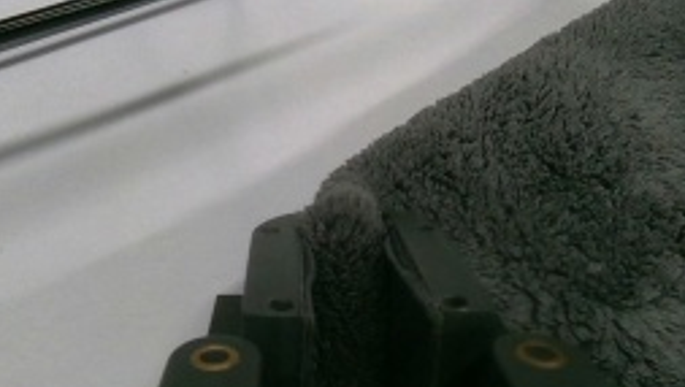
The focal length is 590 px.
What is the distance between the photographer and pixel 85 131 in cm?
11.8

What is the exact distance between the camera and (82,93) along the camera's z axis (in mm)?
122

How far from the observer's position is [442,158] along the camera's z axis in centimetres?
10.3

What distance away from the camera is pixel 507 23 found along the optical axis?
17.1 cm

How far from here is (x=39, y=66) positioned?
0.400ft

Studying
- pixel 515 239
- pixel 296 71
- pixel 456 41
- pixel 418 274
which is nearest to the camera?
pixel 418 274

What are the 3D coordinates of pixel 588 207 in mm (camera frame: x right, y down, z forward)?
(42, 3, 107)

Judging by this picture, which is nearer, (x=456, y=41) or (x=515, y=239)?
(x=515, y=239)

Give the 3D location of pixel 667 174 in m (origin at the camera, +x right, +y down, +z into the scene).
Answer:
(0.058, -0.003, 0.112)

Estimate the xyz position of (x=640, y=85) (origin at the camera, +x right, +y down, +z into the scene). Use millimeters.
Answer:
(57, -21, 122)

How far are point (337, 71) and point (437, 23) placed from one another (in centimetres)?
3.6

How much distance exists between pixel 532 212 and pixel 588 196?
0.011m

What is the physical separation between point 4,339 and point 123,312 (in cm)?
2.1

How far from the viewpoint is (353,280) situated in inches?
3.49

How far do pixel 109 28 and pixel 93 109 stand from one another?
0.022 metres

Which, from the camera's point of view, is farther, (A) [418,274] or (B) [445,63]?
(B) [445,63]

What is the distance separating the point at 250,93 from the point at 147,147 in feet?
0.090

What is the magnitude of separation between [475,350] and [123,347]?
6.3 cm

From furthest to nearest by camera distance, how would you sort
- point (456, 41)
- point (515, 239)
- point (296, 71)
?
1. point (456, 41)
2. point (296, 71)
3. point (515, 239)

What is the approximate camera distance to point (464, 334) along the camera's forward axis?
0.234 feet

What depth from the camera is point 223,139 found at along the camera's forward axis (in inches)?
4.99

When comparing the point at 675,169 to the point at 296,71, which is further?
the point at 296,71

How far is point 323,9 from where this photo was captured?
153 mm
